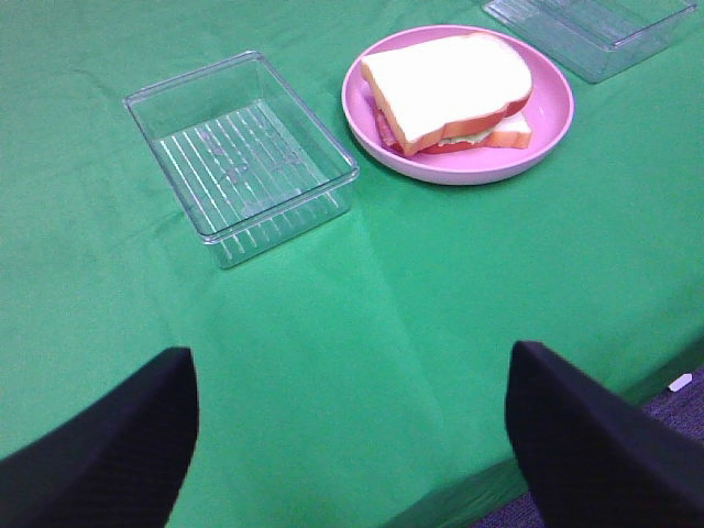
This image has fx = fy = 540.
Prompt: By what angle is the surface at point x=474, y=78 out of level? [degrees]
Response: 3

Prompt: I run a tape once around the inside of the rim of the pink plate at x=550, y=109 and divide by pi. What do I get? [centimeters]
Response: 19.7

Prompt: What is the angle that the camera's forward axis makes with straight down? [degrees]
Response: 35

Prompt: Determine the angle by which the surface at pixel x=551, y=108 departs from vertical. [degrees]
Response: 50

